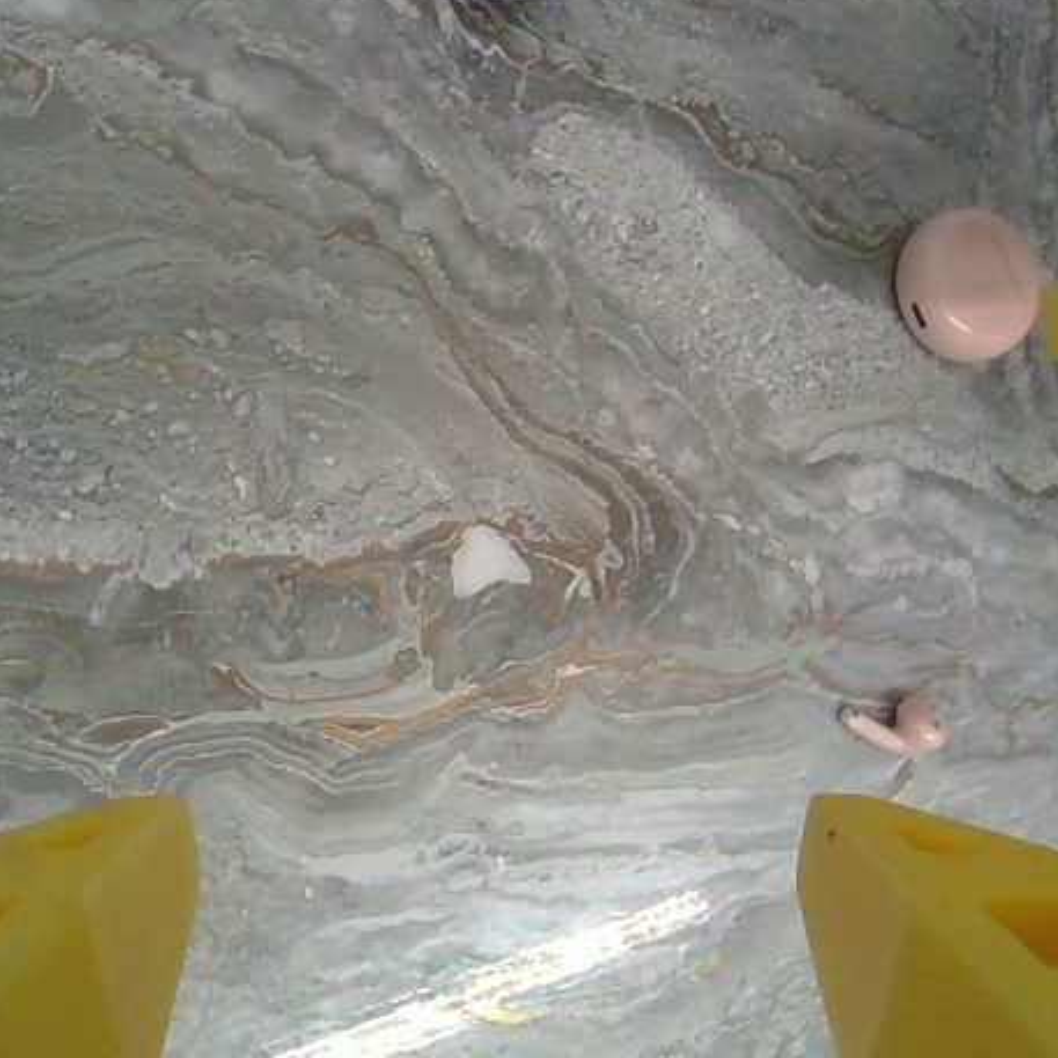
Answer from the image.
How wide do my fingers need to spread to hold the salmon-pink charging case located at (968, 283)?
(1) 5 millimeters
(2) 48 millimeters
(3) 22 millimeters
(4) 10 millimeters
(2)

For this image, determine the depth of the salmon-pink charging case located at (968, 283).
(1) 572 millimeters
(2) 281 millimeters
(2)

